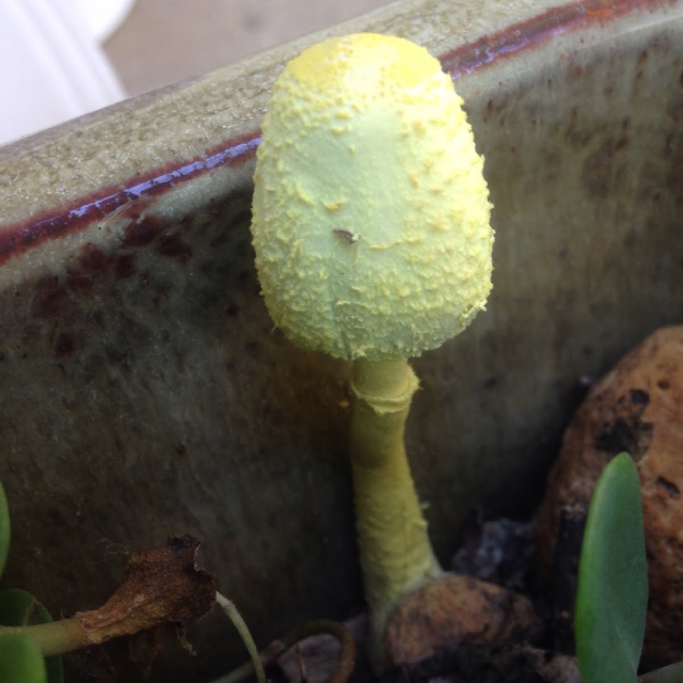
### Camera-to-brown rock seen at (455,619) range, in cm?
about 12.3 centimeters

